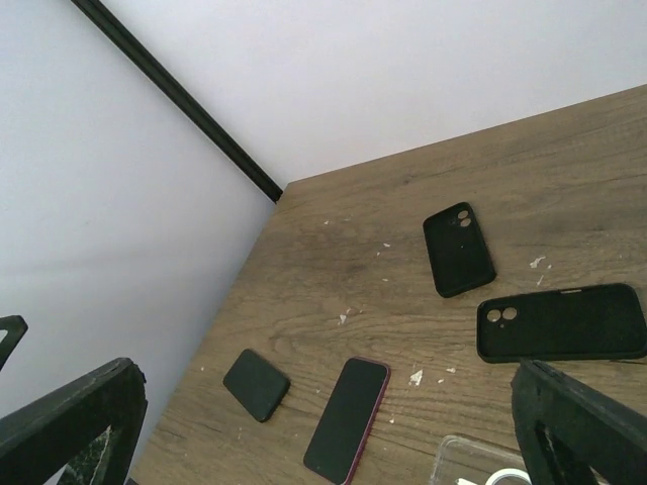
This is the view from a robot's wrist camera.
Prompt: Fingertips to the phone case at x=591, y=322: how far?
Response: 15.6 inches

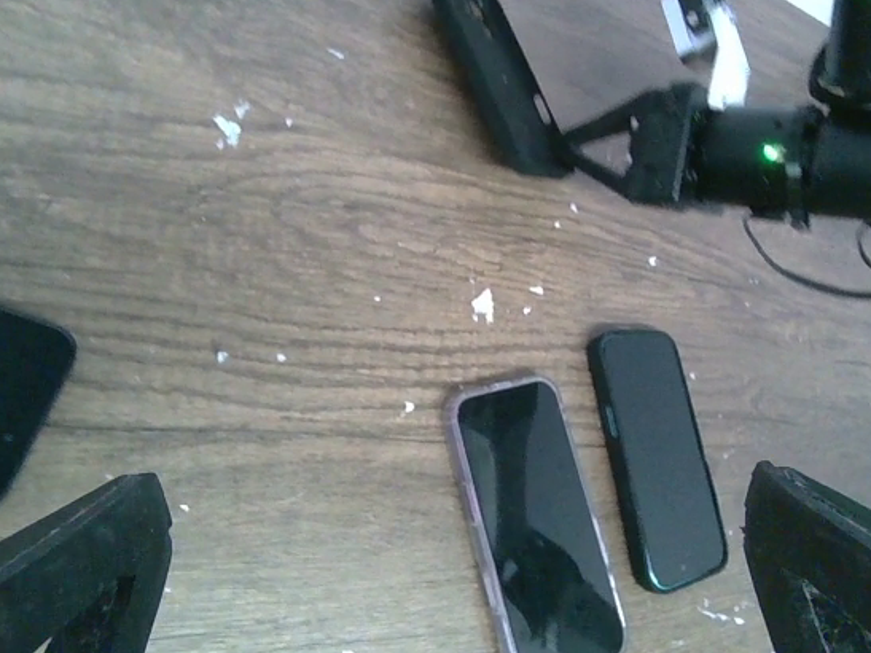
Prompt: Fingertips to the phone case at x=483, y=553: how far?
Response: 8.8 inches

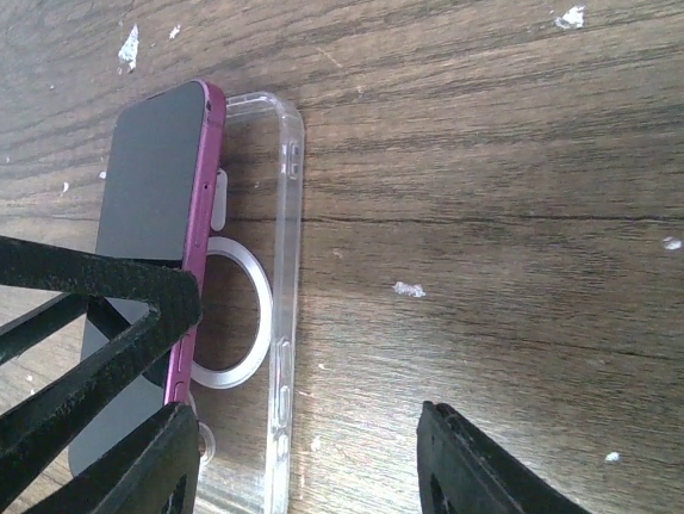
Prompt: Fingertips to the phone at x=168, y=134: how far?
Response: 4.2 inches

